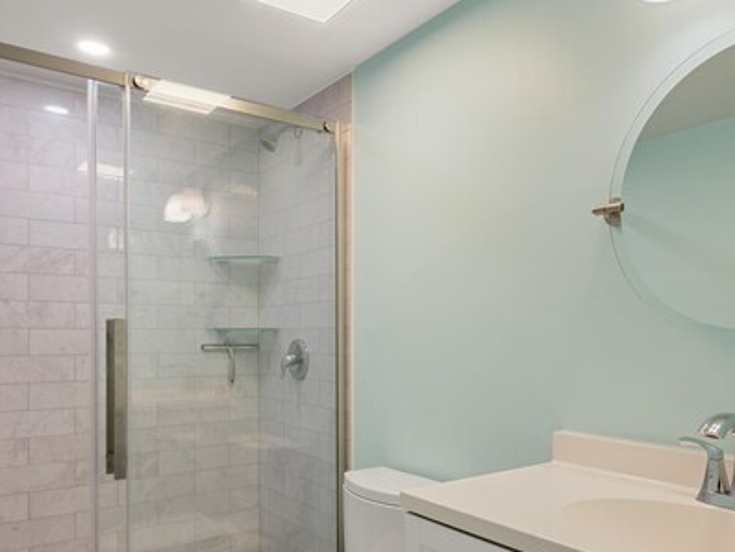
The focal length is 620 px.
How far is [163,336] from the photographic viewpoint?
2.08 meters

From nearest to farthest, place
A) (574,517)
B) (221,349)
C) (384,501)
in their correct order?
1. (574,517)
2. (384,501)
3. (221,349)

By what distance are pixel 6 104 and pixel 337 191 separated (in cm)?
142

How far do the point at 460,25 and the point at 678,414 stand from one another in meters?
1.34

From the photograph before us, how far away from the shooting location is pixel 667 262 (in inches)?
52.6

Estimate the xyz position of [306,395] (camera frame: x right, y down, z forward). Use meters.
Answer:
(-0.23, 0.46, 2.40)

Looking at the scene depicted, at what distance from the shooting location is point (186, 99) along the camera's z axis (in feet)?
7.02

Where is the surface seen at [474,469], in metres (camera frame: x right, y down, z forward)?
(0.32, 0.58, 1.81)

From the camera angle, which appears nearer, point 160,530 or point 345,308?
point 160,530

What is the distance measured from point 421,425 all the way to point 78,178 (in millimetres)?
1856

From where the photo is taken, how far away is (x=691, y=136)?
1322 mm

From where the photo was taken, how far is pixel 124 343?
79.4 inches

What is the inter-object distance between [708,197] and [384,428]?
136cm

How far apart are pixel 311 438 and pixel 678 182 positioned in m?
1.62

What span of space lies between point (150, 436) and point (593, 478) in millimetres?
1409

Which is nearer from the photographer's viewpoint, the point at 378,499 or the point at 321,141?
the point at 378,499

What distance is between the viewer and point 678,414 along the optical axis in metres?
1.29

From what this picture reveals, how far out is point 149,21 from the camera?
219cm

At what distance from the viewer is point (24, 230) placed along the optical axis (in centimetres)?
269

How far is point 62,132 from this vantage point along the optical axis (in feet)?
9.23

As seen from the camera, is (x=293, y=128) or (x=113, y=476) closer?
(x=113, y=476)

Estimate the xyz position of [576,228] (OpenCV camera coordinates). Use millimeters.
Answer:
(530, -118, 1548)

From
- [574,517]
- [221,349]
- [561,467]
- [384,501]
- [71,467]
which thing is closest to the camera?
[574,517]
